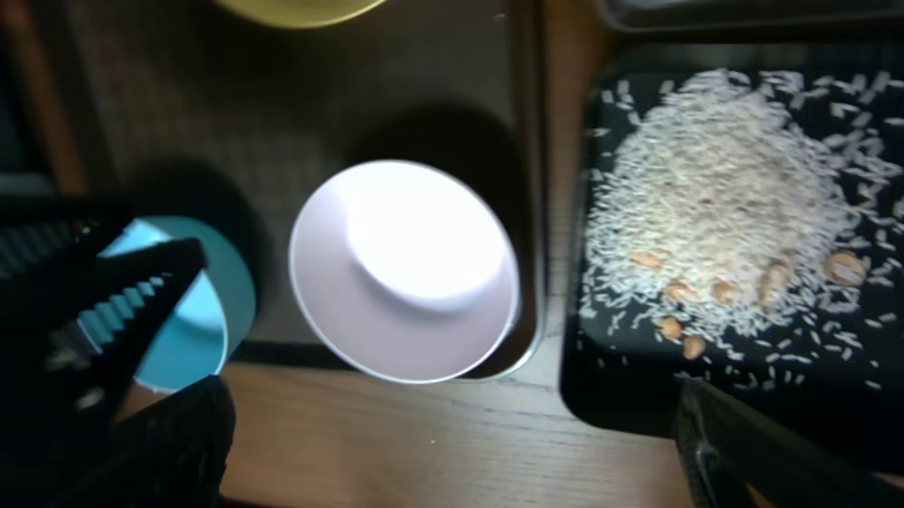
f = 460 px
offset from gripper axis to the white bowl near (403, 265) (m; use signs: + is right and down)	(-0.028, 0.050)
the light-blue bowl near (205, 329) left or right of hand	left
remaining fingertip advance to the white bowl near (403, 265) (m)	0.174
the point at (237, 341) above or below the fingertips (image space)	above
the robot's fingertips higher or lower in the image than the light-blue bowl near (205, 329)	lower
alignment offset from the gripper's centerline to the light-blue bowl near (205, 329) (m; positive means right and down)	(-0.181, 0.121)
